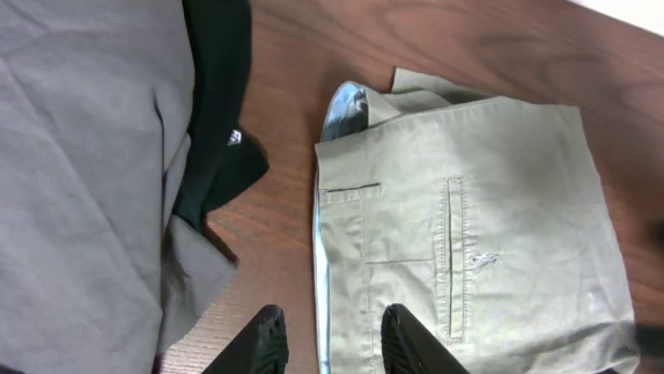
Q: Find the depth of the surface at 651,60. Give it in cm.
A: ~47.2 centimeters.
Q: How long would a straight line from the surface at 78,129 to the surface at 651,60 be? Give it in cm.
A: ~62.5 centimeters.
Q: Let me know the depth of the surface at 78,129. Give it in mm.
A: ~229 millimeters.
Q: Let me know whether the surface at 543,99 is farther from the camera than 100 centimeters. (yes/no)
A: No.
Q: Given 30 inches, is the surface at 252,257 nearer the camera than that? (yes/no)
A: Yes.
